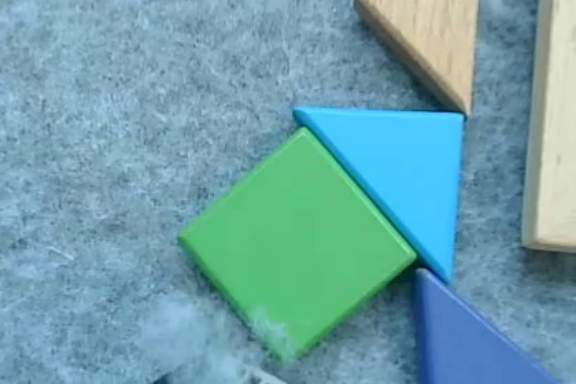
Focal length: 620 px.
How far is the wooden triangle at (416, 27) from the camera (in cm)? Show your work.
True size ≈ 2.1 cm
Edges: (366, 24), (476, 31)
Size in pixels = √((476 - 366)² + (31 - 24)²) = 110 px
Distance = focal length × true size / size in pixels = 620 × 2.1 / 110 = 11.8 cm
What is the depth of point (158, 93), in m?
0.135
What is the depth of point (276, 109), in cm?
13.3
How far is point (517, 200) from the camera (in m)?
0.127
